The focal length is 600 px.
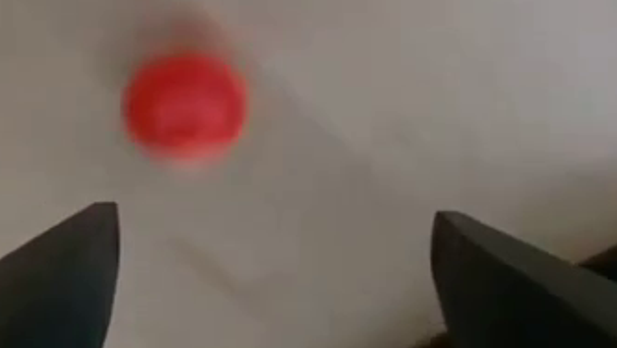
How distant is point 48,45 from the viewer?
141 mm

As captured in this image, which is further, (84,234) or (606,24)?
(606,24)

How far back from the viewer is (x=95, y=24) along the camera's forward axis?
0.458ft

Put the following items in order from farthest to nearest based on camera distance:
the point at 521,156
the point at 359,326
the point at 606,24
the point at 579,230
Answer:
1. the point at 359,326
2. the point at 579,230
3. the point at 521,156
4. the point at 606,24

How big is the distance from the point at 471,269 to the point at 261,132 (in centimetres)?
8.4

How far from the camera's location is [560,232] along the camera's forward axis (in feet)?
0.682

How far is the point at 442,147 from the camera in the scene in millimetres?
178

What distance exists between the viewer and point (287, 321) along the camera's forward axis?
0.227 meters

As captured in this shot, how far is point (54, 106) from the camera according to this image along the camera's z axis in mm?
153

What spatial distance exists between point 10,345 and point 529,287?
6.4cm

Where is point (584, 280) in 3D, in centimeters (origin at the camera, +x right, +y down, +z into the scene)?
(3.5, 1.4, 8.4)

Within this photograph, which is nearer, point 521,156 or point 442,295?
point 442,295

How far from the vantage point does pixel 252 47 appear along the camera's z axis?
149mm

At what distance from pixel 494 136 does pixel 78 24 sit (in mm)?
118

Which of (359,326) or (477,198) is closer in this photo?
(477,198)

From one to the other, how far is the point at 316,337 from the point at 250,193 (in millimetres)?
80

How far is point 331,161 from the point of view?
0.177 m

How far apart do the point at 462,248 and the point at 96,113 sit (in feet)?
0.338

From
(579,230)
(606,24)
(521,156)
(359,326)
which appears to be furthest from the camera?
(359,326)

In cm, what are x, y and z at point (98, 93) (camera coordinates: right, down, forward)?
(-5.6, -2.1, 15.2)

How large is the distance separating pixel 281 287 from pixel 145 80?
0.340ft

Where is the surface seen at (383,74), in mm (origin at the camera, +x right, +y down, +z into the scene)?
(19, -26, 159)

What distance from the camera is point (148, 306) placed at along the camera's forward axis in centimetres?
21.3
